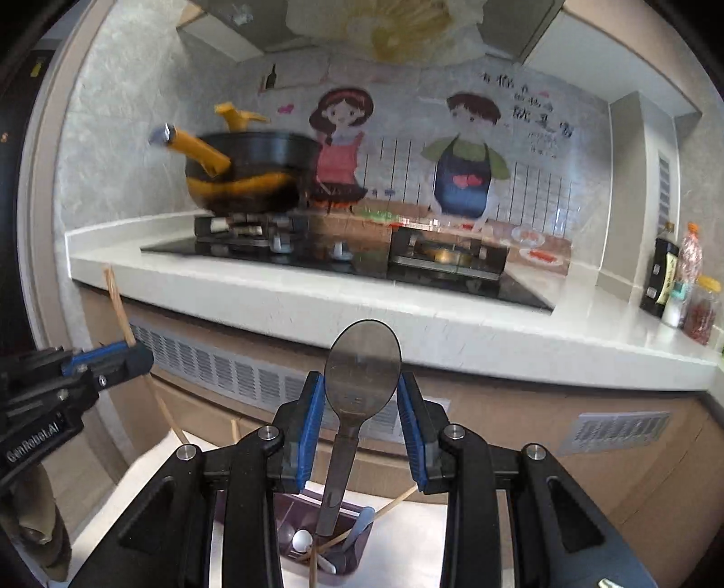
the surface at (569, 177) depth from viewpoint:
61 centimetres.
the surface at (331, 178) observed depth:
77 centimetres.
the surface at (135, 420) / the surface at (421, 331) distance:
67 centimetres.
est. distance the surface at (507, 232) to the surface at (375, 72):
64 centimetres.
